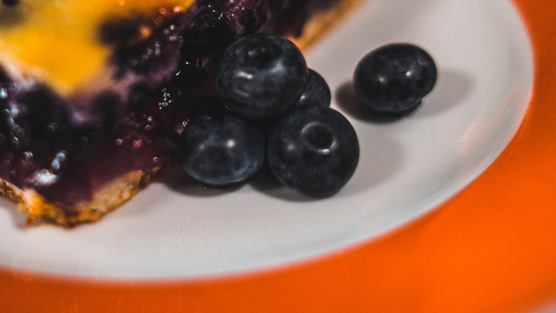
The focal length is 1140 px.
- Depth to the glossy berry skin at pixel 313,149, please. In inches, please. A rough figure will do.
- 7 in
